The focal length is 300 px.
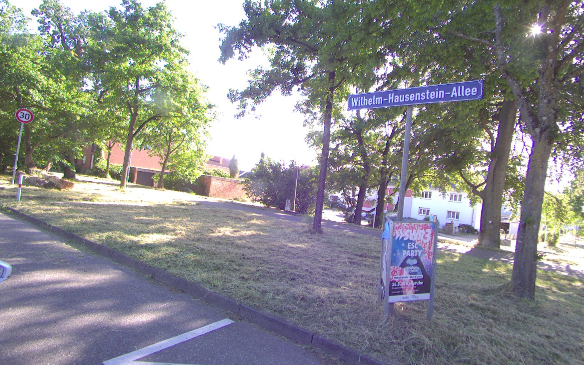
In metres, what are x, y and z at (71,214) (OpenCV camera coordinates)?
(-5.98, 0.62, 8.08)

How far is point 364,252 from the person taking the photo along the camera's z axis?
25.7 feet

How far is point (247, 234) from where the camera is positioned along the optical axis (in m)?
8.18

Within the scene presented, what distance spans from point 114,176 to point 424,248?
1625 inches

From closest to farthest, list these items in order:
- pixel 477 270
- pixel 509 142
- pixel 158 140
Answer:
pixel 477 270 → pixel 509 142 → pixel 158 140

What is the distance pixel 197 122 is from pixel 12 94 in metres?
10.8

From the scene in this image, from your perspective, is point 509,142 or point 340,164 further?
point 340,164

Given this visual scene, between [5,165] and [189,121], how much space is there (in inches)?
543

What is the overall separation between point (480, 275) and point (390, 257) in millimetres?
1944

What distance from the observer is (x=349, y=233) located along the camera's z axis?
12065 millimetres

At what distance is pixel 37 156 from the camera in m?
20.7

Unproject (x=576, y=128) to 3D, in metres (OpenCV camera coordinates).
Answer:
(4.20, -0.89, 4.45)

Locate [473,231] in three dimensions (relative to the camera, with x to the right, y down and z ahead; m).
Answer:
(25.13, 5.43, 41.90)

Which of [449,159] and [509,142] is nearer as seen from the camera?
[509,142]

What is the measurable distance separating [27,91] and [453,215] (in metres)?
50.3

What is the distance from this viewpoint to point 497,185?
1407 centimetres

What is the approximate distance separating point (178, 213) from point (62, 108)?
1275 cm

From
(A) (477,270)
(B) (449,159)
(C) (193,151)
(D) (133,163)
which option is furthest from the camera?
(D) (133,163)

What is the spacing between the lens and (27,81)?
15.8 meters

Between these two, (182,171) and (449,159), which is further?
(182,171)

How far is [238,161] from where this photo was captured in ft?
137

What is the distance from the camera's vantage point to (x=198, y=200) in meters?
21.0

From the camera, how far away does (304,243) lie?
7.99 metres
